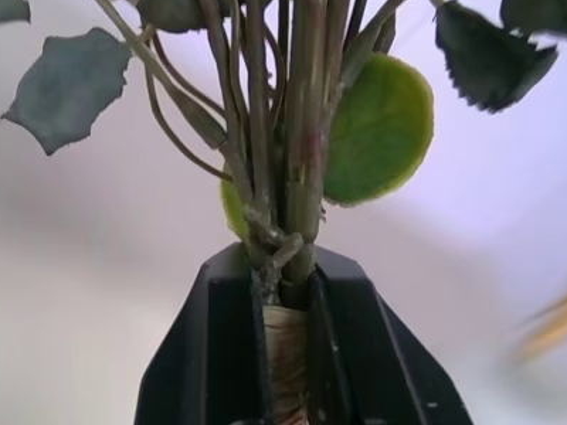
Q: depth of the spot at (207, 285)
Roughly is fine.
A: ~8 cm
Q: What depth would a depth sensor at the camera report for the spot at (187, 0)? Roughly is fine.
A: ~10 cm
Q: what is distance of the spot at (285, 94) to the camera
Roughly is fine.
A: ~9 cm
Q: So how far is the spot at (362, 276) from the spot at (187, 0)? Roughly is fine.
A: ~6 cm
